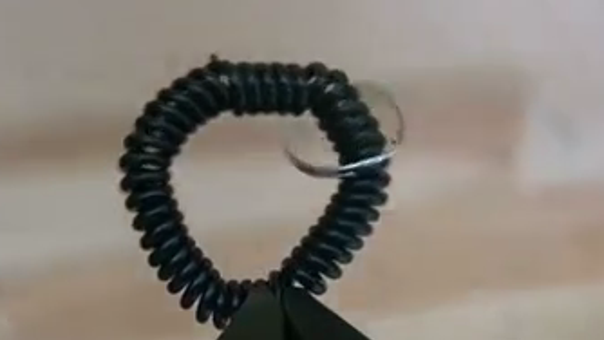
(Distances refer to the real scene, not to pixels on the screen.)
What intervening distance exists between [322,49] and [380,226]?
0.207ft

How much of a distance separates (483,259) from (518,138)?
0.05 metres

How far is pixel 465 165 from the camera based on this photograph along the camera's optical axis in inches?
7.59

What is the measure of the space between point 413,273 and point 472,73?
72 mm

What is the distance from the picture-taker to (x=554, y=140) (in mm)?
197

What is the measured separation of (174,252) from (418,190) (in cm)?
10.2

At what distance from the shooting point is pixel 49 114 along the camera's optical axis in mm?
153

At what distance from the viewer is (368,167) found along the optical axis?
0.380 ft

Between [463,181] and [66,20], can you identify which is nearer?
[66,20]

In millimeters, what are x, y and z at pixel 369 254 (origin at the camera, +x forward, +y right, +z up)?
(200, 22, -28)

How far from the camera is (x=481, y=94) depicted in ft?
0.60

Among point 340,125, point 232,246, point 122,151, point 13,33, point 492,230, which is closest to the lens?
point 340,125

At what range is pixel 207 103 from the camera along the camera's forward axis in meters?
0.11

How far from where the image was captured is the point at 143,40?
15.1 centimetres

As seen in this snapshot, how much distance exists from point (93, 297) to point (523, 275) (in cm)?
15.2

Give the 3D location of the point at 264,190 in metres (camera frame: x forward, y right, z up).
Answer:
(0.180, -0.012, -0.006)

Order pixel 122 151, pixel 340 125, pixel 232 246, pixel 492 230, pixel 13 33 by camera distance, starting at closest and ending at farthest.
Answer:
1. pixel 340 125
2. pixel 13 33
3. pixel 122 151
4. pixel 232 246
5. pixel 492 230

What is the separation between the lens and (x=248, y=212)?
0.598 feet

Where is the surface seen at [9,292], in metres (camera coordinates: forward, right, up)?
(0.175, -0.093, -0.039)

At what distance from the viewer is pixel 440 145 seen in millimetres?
188

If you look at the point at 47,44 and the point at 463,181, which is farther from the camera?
the point at 463,181

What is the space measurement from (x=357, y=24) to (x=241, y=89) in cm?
6.3

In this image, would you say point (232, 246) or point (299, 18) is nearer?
point (299, 18)
